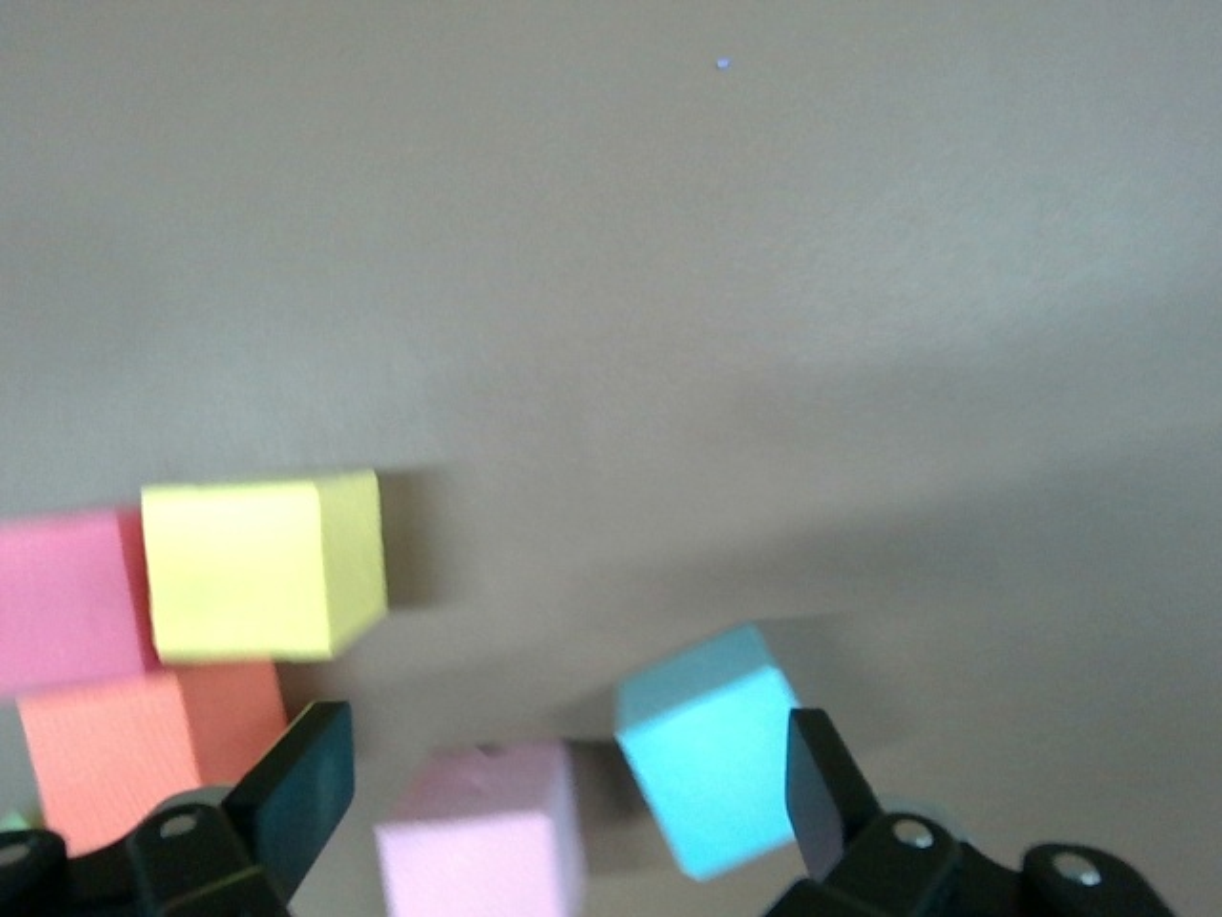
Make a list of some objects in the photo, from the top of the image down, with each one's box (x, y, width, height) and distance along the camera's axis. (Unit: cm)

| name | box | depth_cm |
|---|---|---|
| yellow cube | [141, 472, 247, 191] | 25.5 |
| pink cube | [0, 508, 158, 189] | 25.8 |
| light blue cube | [617, 625, 181, 256] | 25.7 |
| orange cube | [19, 663, 267, 193] | 25.9 |
| pink cube | [376, 741, 208, 176] | 25.8 |

